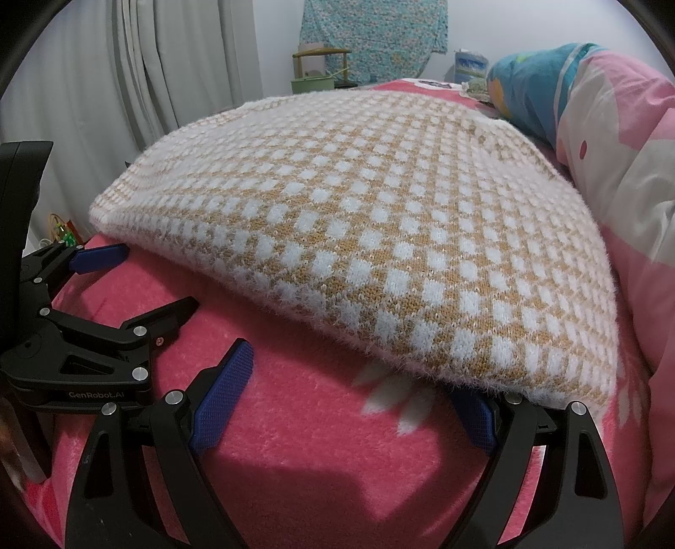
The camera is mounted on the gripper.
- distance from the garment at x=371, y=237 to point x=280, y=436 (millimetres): 80
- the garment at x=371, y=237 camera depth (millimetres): 81
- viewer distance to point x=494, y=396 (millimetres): 67
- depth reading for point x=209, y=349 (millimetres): 105
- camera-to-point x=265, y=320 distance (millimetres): 116
